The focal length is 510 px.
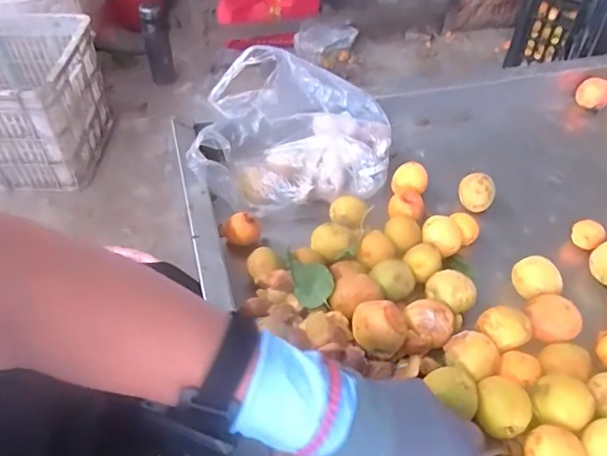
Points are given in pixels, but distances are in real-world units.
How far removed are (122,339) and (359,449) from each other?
0.161m

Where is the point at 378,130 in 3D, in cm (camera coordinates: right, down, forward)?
(10.1, -12.9, 69.4)

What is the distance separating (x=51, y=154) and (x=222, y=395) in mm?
1043

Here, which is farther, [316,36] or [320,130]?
[316,36]

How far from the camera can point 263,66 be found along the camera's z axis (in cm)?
65.9

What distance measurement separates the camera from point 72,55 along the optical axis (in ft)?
4.014

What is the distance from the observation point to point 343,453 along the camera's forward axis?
0.317 m

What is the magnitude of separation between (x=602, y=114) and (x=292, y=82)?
49.9 centimetres

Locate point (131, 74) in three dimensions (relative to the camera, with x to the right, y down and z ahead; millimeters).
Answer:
(-704, -625, 2137)

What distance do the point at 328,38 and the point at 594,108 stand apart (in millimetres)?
1204

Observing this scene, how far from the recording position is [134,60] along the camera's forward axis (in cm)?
207.2

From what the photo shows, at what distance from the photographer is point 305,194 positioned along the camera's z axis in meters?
0.590

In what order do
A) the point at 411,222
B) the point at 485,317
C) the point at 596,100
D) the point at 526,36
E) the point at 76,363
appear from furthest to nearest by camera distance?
1. the point at 526,36
2. the point at 596,100
3. the point at 411,222
4. the point at 485,317
5. the point at 76,363

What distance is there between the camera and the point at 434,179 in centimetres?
78.6

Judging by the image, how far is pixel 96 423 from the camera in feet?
1.140

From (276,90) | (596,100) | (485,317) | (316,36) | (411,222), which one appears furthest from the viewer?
(316,36)

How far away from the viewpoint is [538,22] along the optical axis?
4.988 ft

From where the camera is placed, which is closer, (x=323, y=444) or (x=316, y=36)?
(x=323, y=444)

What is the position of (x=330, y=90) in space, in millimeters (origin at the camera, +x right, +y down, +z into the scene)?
(35, -179, 682)

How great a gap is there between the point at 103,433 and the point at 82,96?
3.760 ft

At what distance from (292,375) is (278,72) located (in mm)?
437

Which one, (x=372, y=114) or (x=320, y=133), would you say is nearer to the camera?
(x=320, y=133)

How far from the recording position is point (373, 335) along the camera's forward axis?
45.6 centimetres
